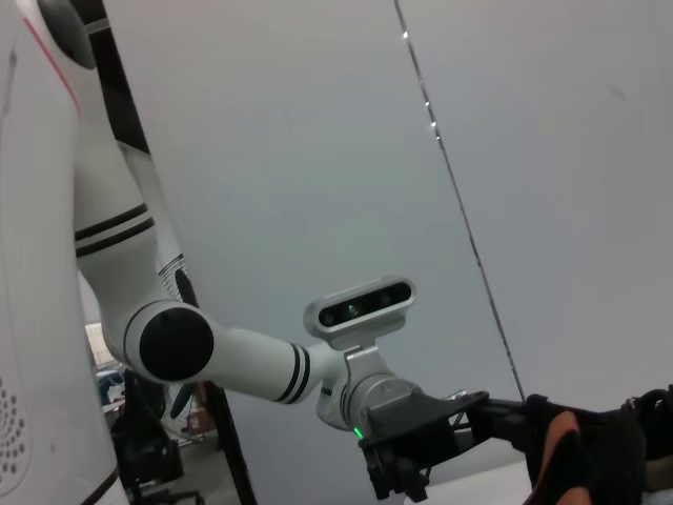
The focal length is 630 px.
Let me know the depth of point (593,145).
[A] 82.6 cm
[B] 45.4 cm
[A] 82.6 cm
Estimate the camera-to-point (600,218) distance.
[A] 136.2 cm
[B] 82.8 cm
[B] 82.8 cm
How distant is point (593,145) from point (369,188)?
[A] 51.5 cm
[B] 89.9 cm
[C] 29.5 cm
[C] 29.5 cm
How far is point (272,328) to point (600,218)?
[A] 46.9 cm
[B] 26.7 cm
[A] 46.9 cm
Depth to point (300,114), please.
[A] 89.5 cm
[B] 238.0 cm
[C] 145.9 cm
[A] 89.5 cm
